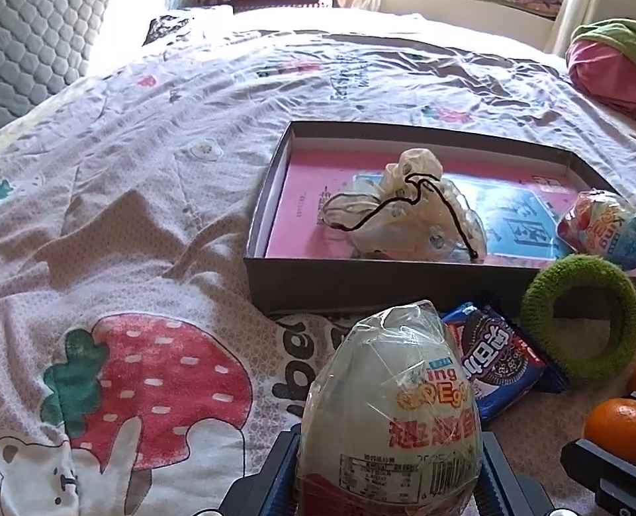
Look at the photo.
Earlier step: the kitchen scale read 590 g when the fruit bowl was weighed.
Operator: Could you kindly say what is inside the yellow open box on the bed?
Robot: The box is dark grey-brown, not yellow; it holds a drawstring pouch
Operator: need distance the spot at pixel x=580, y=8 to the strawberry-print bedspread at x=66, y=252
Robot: My estimate is 3.183 metres.
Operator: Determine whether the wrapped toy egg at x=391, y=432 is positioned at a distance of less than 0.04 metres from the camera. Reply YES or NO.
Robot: NO.
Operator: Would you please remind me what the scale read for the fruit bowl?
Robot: 590 g
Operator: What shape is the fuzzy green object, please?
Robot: A ring
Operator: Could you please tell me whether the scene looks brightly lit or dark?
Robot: Brightly lit
